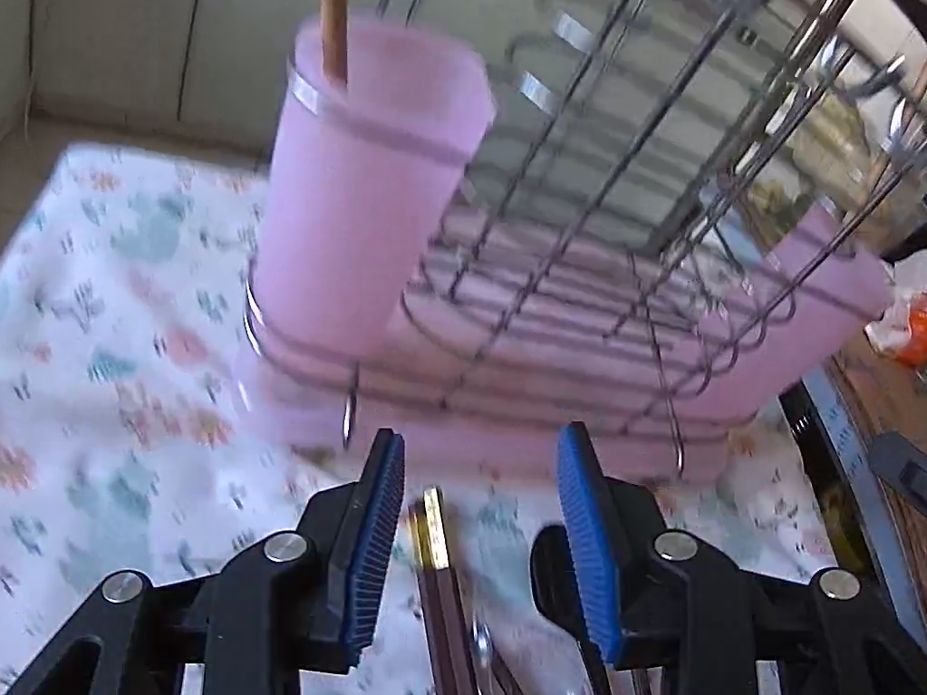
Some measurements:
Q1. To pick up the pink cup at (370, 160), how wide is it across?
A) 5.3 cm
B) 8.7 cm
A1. A

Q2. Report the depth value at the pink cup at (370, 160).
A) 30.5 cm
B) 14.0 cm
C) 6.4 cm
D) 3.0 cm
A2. B

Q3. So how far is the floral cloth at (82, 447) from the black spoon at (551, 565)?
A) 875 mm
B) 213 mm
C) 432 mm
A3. B

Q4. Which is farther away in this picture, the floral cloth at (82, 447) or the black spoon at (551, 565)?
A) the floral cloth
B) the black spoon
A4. B

